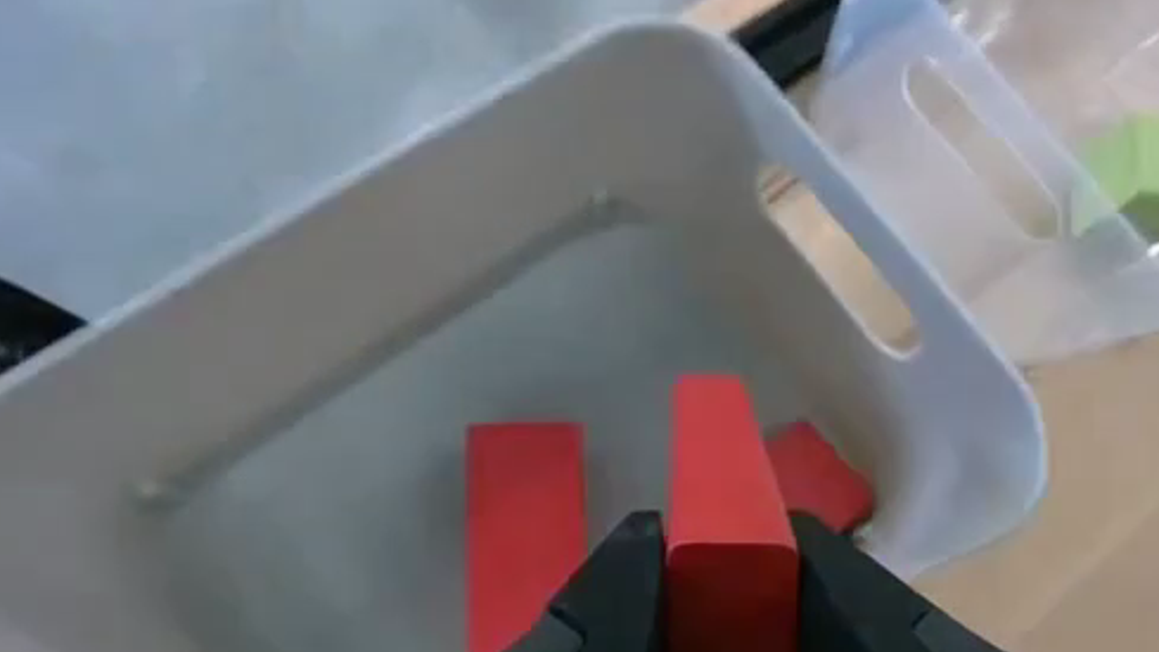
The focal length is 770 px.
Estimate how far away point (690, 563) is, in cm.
8.4
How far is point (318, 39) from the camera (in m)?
0.246
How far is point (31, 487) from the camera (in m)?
0.156
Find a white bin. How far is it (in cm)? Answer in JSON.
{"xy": [174, 508], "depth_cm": 20.2}
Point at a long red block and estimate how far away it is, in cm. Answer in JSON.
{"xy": [731, 546], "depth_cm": 8.4}
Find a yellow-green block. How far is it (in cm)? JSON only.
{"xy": [1157, 164], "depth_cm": 23.0}
